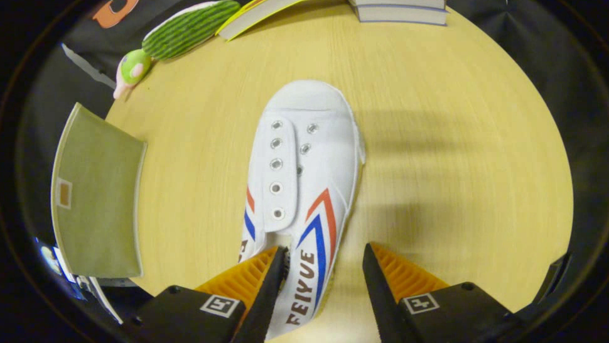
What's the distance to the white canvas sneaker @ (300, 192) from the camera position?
I'd say 13.7 cm.
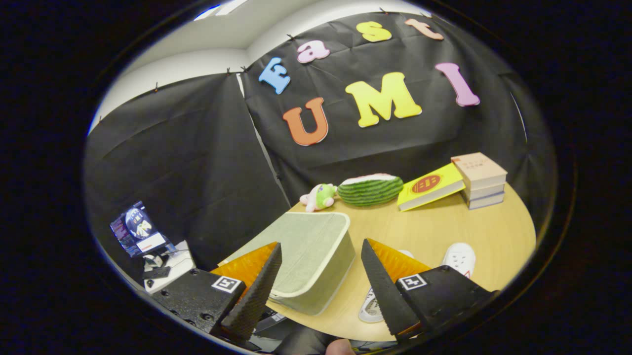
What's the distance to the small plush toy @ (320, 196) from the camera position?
I'd say 75.8 cm.
